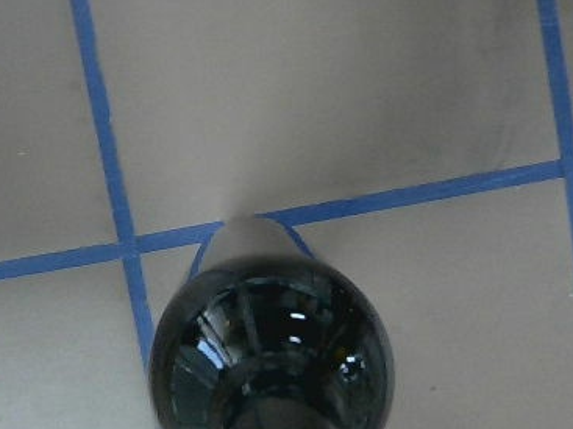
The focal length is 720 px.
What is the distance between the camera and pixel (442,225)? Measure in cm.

40.1 centimetres or so.

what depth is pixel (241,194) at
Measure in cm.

It's about 39.3 centimetres away.

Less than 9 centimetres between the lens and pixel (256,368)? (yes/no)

no

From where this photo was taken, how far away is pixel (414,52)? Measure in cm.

I'd say 39.0 centimetres.

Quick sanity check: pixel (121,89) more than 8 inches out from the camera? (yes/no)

yes

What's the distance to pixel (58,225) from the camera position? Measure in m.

Somewhere near 0.389 metres.

